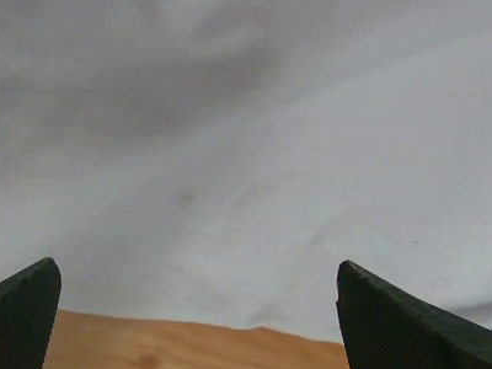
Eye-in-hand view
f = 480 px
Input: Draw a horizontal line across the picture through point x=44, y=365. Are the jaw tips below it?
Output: No
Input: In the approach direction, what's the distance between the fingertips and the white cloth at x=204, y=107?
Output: About 9.1cm
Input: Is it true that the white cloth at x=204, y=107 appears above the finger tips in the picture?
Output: Yes
